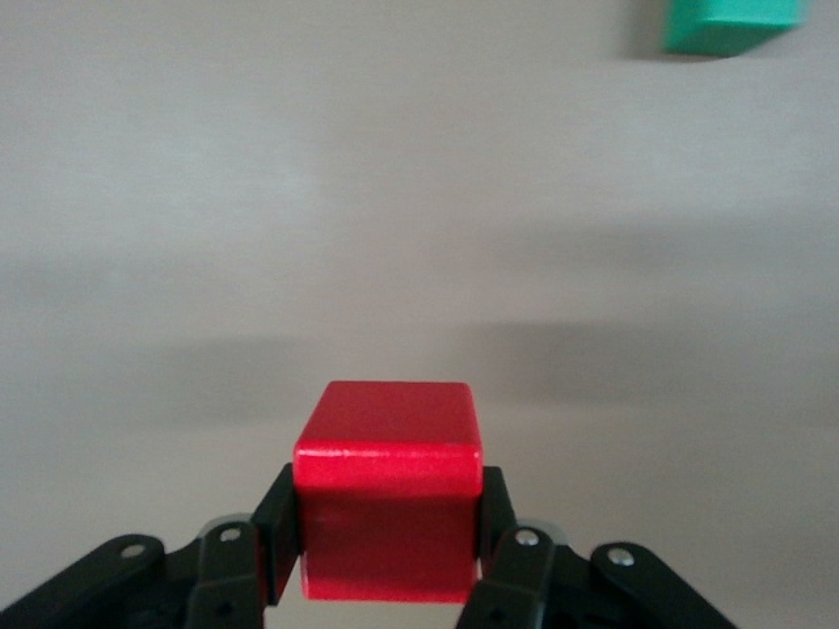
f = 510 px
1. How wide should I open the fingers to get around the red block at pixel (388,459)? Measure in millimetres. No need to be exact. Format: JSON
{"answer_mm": 49}
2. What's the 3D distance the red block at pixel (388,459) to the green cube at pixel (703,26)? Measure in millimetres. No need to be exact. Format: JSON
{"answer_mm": 282}
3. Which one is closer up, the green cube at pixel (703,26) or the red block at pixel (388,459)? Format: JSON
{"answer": "red block"}
